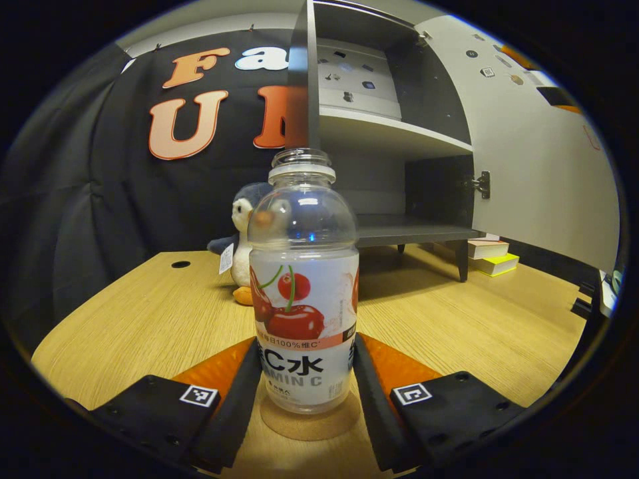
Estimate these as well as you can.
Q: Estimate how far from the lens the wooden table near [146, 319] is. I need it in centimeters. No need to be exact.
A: 24 centimeters
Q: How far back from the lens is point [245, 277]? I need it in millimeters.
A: 349 millimeters
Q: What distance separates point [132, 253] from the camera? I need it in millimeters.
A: 606 millimeters
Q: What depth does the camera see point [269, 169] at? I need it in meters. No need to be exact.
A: 0.65 meters
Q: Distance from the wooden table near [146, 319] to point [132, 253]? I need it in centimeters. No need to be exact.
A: 59 centimeters
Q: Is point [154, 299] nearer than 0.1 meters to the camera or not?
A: no
